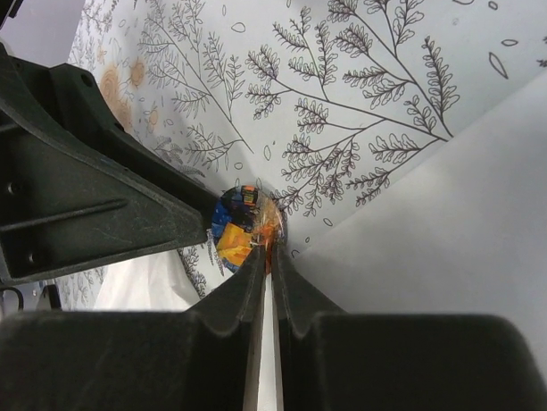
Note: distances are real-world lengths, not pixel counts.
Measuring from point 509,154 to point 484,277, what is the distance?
35mm

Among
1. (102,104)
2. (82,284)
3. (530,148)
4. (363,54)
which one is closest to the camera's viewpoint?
(530,148)

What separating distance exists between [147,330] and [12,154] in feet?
0.495

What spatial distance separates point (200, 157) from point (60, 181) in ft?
0.243

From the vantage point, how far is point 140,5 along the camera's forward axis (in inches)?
10.02

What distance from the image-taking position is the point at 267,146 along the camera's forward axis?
0.163 meters

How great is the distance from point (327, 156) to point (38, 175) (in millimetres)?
121

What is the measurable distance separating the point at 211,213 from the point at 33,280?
81 mm

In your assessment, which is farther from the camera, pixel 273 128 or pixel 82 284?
pixel 82 284

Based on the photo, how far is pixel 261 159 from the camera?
16.5 centimetres

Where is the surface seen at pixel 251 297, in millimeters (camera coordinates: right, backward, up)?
(-6, -89, -23)

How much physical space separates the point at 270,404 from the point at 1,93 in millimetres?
166

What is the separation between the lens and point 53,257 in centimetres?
15.2

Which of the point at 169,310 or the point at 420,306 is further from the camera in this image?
the point at 169,310

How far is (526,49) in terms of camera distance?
9.5 cm

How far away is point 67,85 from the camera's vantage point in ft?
0.583

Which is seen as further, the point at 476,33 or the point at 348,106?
the point at 348,106

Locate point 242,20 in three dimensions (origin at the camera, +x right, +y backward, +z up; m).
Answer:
(-0.016, -0.176, 0.093)

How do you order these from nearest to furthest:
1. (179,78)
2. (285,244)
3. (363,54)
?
(363,54) < (285,244) < (179,78)

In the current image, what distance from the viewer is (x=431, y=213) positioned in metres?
0.109

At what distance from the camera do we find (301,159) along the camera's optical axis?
148mm

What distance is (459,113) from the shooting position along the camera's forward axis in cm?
10.6

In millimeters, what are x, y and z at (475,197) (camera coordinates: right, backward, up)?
(58, -100, 2)
